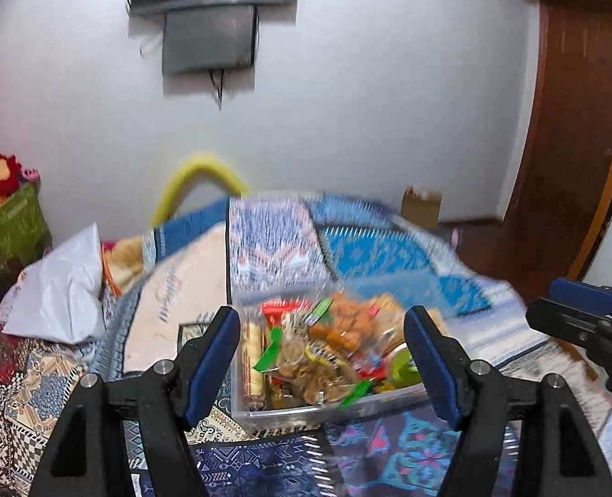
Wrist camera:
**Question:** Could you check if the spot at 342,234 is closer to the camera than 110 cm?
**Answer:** Yes

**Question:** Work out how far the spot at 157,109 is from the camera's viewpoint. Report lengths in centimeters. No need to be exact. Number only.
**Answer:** 103

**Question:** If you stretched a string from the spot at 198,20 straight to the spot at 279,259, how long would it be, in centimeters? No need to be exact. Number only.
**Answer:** 106

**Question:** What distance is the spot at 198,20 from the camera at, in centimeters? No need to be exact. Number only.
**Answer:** 80

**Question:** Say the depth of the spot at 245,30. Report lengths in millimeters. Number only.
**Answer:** 876

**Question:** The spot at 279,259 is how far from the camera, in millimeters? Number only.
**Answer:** 485

